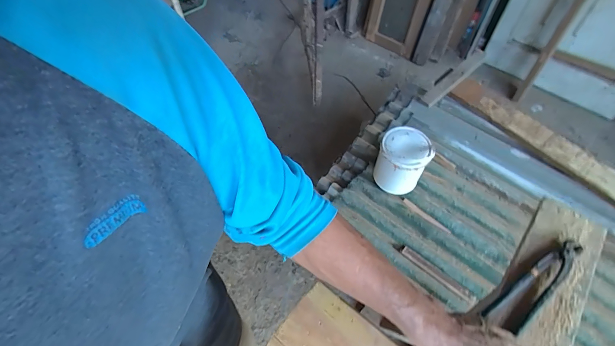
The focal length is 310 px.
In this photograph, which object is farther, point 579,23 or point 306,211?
point 579,23

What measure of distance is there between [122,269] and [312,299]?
10.36 inches

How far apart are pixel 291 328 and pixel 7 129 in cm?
36.0

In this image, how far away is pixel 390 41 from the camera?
2.292 meters

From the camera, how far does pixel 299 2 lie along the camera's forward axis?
2.481m

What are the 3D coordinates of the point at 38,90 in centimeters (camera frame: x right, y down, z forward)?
(-12.3, -3.8, 14.3)

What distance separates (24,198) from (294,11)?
2702mm

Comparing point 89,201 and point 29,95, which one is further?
point 89,201

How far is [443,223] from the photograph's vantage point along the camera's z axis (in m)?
1.203

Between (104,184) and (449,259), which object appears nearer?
(104,184)

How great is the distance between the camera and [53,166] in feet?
0.518

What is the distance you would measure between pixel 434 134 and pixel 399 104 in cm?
25.1

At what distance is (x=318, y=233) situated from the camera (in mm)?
357

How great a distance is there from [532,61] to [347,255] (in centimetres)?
237.3

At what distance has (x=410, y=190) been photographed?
1215 millimetres

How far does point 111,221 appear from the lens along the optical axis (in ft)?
0.653

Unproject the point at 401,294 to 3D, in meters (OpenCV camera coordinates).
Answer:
(0.106, 0.137, 0.353)

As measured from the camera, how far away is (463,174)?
4.222ft

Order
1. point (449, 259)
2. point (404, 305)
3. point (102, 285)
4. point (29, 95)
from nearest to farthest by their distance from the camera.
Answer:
1. point (29, 95)
2. point (102, 285)
3. point (404, 305)
4. point (449, 259)

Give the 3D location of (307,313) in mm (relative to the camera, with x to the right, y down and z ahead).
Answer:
(0, 185, 412)

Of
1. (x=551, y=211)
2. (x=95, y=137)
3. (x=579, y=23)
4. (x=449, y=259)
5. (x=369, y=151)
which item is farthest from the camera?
(x=579, y=23)

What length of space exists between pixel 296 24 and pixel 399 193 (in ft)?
6.024

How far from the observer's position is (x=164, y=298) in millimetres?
284
